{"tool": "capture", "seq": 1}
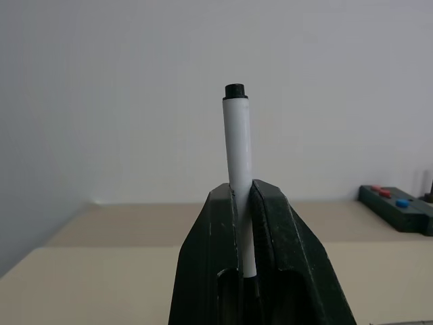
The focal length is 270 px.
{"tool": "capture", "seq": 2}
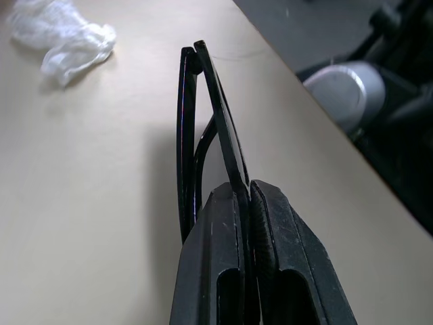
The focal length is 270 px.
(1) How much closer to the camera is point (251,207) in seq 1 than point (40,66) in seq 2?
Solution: 66 millimeters.
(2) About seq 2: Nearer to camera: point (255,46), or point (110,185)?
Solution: Point (110,185).
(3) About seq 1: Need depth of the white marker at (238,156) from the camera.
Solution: Around 92 millimeters.
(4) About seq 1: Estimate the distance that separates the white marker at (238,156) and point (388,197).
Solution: Around 612 millimeters.
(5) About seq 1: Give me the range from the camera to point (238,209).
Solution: Around 91 millimeters.
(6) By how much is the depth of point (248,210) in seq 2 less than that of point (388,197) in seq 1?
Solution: 494 millimeters.
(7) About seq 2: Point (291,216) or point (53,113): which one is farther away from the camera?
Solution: Point (53,113).
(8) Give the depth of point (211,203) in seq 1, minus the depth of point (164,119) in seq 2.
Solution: -65 millimeters.
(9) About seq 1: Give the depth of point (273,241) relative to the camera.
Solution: Around 63 millimeters.
